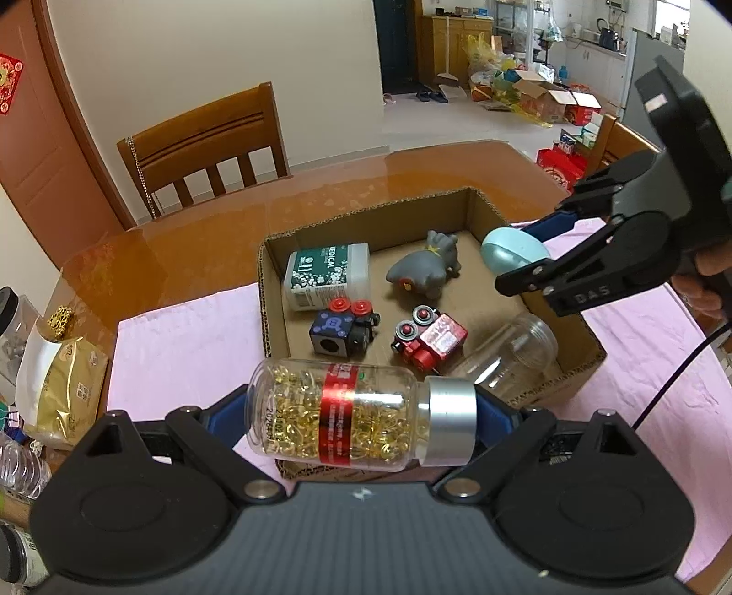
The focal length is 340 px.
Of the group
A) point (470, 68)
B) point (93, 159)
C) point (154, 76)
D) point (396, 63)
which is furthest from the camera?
point (396, 63)

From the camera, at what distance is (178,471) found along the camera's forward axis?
5.9 cm

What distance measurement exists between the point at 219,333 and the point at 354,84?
188.8cm

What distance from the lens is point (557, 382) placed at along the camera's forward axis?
0.661ft

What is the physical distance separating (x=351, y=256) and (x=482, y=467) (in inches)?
11.05

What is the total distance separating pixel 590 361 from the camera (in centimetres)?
20.7

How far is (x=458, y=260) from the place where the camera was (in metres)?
0.348

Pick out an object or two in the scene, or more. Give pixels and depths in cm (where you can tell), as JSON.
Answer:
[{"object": "blue-black cube toy", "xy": [341, 327], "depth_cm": 28.9}, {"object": "green-labelled medical container", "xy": [327, 277], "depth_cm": 31.5}, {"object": "grey toy animal", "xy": [423, 273], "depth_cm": 30.9}, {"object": "clear jar", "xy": [513, 355]}, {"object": "red toy", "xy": [430, 341], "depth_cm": 27.4}, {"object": "cardboard box", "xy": [263, 293], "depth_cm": 29.2}]

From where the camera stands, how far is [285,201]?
50.9cm

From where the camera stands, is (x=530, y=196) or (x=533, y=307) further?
(x=530, y=196)

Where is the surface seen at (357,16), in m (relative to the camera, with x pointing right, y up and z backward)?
(-0.022, 1.582, -1.351)

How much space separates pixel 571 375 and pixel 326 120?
203.1 cm

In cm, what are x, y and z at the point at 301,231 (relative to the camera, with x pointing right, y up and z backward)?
(-6.3, 8.0, -35.0)

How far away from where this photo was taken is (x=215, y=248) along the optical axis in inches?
18.00

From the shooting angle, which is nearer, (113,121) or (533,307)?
(533,307)

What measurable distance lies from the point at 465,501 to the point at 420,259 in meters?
0.279

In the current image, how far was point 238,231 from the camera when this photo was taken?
47.4 cm

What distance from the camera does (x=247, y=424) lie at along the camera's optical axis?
119 millimetres
